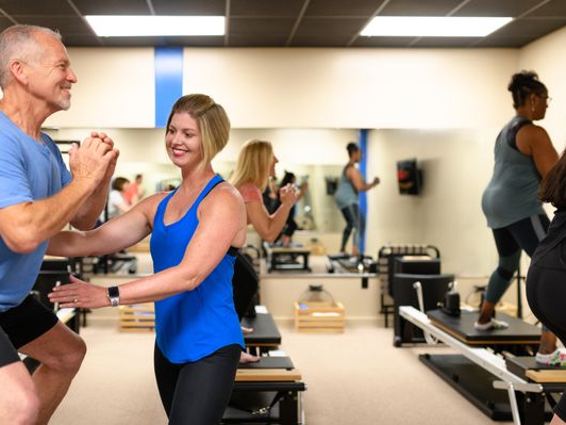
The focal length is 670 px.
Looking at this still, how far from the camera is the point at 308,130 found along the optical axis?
277 inches

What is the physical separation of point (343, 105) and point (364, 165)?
80 cm

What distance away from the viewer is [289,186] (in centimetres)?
353

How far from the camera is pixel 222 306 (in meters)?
2.02

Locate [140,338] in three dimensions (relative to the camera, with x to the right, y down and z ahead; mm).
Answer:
(-1285, 1136, 6077)

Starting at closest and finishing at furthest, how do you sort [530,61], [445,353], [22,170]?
[22,170] → [445,353] → [530,61]

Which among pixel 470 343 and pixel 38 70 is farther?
pixel 470 343

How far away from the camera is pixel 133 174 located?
7.36m

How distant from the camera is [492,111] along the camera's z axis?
6.99 m

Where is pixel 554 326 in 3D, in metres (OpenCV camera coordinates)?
(0.85, 0.36, 2.09)

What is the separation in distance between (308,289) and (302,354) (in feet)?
4.62

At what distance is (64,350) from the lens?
7.00 ft

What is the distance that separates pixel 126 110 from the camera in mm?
6765

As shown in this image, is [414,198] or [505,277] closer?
[505,277]

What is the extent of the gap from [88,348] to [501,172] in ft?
12.1

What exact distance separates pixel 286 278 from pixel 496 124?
2.72m

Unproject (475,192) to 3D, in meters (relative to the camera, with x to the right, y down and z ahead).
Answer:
(2.00, -0.21, 6.96)

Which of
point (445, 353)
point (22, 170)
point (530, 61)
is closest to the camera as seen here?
point (22, 170)

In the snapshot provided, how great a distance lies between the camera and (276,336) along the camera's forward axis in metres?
4.11

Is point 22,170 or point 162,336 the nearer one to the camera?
point 22,170

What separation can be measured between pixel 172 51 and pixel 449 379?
4185 millimetres

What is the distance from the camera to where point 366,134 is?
7086 millimetres

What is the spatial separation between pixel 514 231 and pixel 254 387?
1656 millimetres
